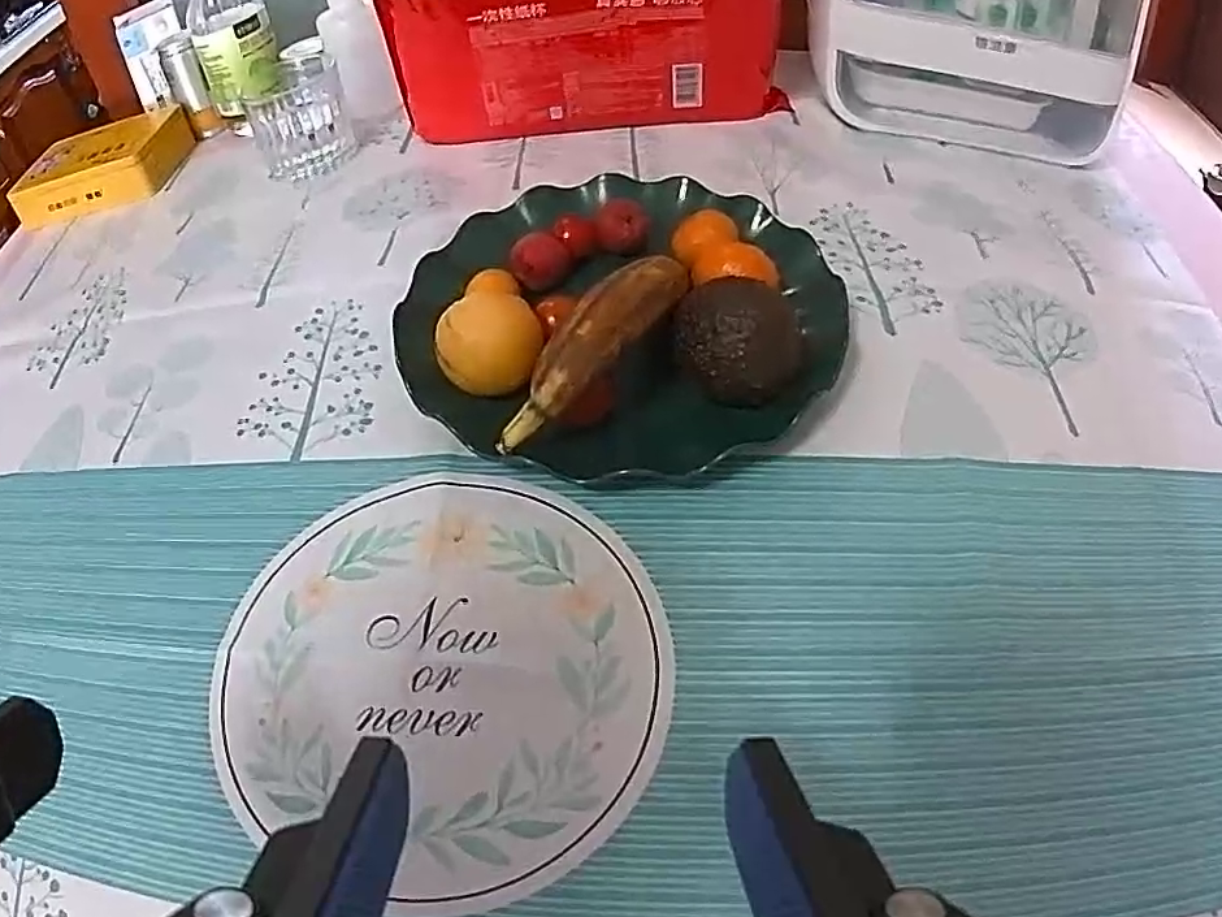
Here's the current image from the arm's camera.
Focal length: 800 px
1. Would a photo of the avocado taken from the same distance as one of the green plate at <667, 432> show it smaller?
yes
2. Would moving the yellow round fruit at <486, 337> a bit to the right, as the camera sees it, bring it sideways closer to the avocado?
yes
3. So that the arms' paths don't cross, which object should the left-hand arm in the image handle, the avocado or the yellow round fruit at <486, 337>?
the yellow round fruit
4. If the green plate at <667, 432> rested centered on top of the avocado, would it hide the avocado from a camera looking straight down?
yes
